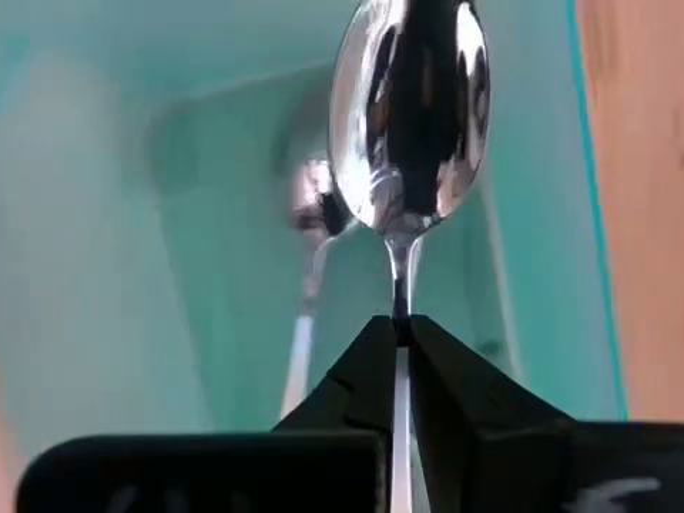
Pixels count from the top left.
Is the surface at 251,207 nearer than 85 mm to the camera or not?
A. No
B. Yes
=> A.
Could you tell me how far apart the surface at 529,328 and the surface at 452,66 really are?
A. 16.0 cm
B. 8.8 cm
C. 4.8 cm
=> B.
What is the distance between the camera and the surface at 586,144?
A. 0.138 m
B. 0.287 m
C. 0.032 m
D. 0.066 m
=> A.
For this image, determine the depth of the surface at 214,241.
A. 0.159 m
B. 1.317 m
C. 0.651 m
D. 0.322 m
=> A.
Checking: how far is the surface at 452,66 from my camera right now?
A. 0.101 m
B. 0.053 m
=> A.
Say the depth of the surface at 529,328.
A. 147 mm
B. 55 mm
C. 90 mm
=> A.
